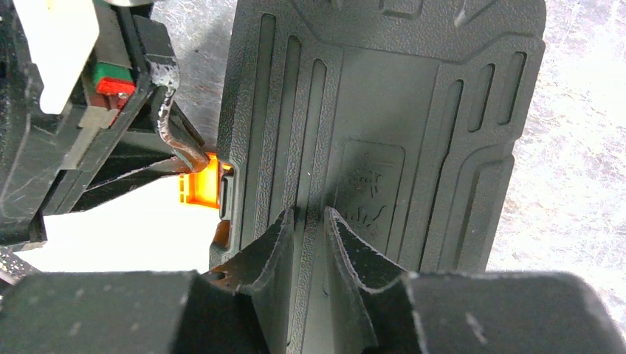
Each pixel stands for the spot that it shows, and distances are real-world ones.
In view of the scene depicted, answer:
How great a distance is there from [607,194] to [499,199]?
0.436 feet

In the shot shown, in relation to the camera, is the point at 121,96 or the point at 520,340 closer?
the point at 520,340

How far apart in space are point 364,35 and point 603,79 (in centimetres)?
17.7

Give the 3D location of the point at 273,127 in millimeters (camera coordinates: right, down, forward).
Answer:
(-17, -23, 142)

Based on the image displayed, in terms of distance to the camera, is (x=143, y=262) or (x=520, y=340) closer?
(x=520, y=340)

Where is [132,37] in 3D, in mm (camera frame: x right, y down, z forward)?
(-49, -39, 87)

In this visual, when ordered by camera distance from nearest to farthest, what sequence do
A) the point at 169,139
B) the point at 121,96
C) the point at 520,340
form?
the point at 520,340
the point at 121,96
the point at 169,139

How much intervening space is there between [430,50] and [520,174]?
0.130m

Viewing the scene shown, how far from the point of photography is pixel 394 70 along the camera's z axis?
13.7cm

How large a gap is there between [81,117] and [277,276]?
0.217 ft

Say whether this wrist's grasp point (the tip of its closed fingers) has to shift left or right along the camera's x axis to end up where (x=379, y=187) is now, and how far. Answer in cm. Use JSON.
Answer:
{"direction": "right", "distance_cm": 3.3}

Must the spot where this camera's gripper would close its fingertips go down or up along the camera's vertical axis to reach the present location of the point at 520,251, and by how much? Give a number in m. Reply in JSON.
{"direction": "down", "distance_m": 0.035}

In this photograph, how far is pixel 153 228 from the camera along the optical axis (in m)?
0.222

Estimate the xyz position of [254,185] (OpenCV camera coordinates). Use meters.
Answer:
(-0.026, 0.003, 0.147)

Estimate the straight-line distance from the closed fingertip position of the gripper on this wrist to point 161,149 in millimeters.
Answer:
79

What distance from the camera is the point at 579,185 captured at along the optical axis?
21.5 centimetres

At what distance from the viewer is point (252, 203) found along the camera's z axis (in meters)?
0.149

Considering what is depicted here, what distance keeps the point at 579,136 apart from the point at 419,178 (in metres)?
0.144

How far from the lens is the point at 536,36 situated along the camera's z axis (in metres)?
0.132

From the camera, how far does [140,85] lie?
8.7 cm

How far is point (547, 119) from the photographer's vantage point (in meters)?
0.206

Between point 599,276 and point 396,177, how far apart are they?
0.659ft

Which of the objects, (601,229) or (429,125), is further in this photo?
(601,229)

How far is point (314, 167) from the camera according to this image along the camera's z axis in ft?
0.481

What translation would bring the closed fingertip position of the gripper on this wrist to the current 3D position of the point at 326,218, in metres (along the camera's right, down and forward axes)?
(0.007, -0.001, -0.019)

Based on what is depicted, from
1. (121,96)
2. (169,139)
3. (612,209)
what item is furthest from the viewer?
(612,209)

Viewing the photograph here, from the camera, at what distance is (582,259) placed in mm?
226
